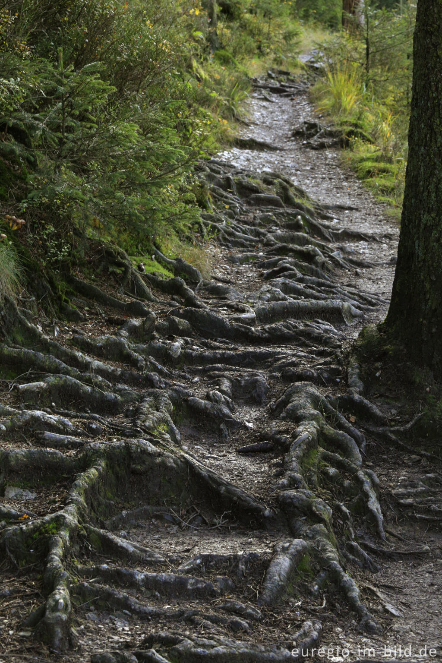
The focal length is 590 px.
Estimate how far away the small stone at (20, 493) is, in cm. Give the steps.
Endpoints: (4, 492), (37, 495)
Actual size ≈ 20.1 cm
Size in the image = √((37 − 4)² + (495 − 492)²) = 33 px
Depth = focal length × actual size / size in the image = 590 × 20.1 / 33 = 359.4 cm
